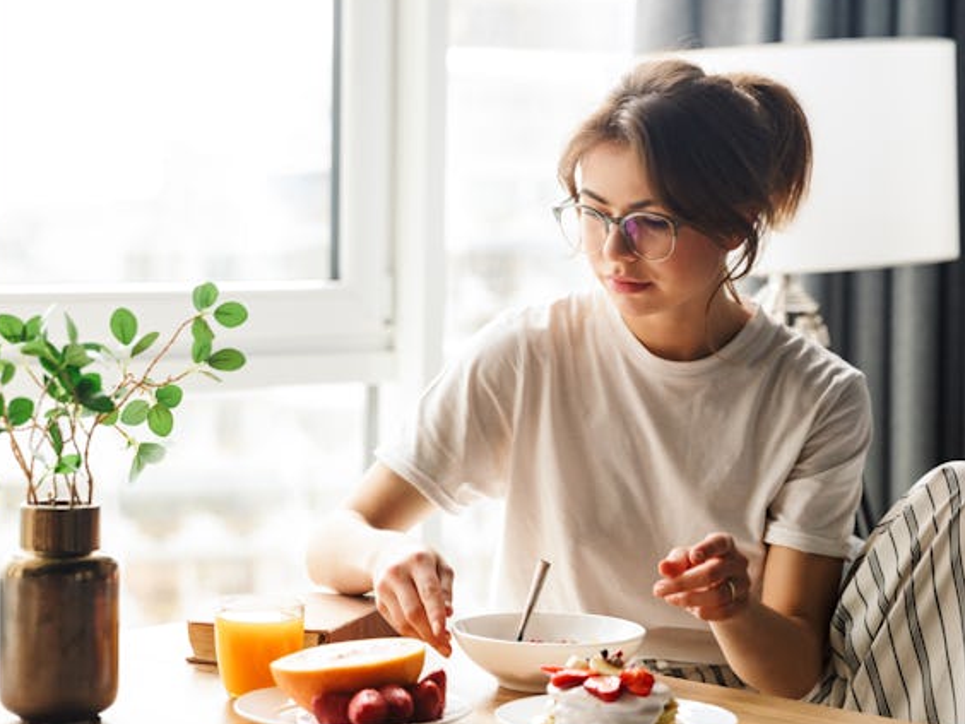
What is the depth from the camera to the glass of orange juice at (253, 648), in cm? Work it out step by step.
Edge pixels: (234, 599), (234, 699)
Physical size parallel to the image plane ≈ 8.4 cm
Size in the image = 699 - 599 = 100 px
Focal length ≈ 1850 px
Depth = focal length * physical size / size in the image = 1850 * 8.4 / 100 = 155.4 cm
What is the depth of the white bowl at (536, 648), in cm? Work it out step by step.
Edge pixels: (452, 639), (644, 639)
Physical size parallel to the image plane ≈ 16.6 cm
Size in the image = 644 - 452 = 192 px
Depth = focal length * physical size / size in the image = 1850 * 16.6 / 192 = 159.9 cm
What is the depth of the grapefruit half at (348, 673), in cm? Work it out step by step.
Edge pixels: (275, 686), (426, 650)
Physical size parallel to the image plane ≈ 12.2 cm
Size in the image = sqrt((426 - 275)^2 + (686 - 650)^2) = 155 px
Depth = focal length * physical size / size in the image = 1850 * 12.2 / 155 = 145.6 cm
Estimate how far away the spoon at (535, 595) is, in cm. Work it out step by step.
Edge pixels: (546, 559), (517, 642)
Physical size parallel to the image plane ≈ 7.5 cm
Size in the image = sqrt((546 - 517)^2 + (642 - 559)^2) = 88 px
Depth = focal length * physical size / size in the image = 1850 * 7.5 / 88 = 157.7 cm
